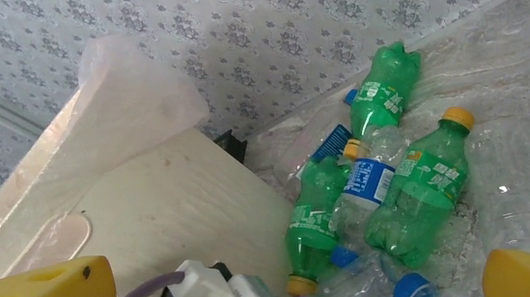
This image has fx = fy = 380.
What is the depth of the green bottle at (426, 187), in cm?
36.8
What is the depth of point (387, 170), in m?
0.388
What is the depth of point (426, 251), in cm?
33.1
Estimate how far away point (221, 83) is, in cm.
69.6
